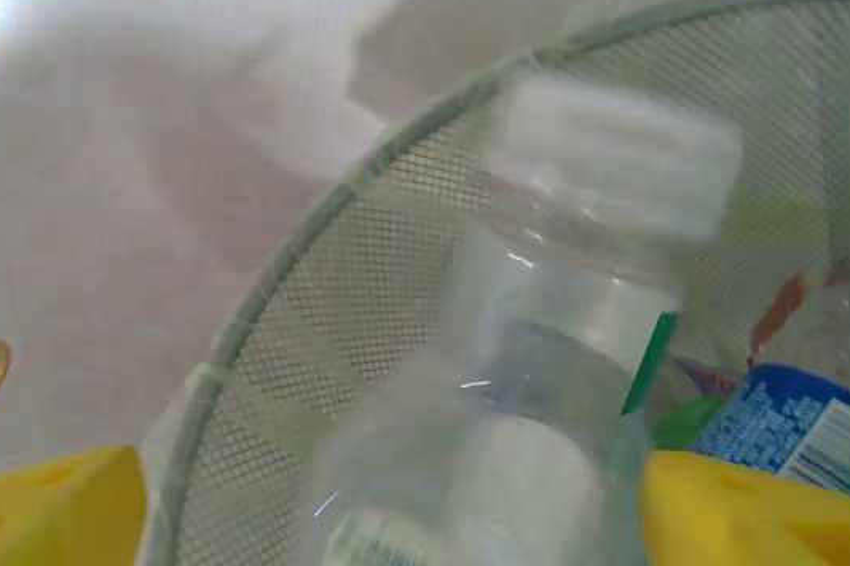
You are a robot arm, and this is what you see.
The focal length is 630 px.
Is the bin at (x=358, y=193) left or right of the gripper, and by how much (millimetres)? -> 13 left
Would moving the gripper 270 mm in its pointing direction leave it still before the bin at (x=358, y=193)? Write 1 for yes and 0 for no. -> 0
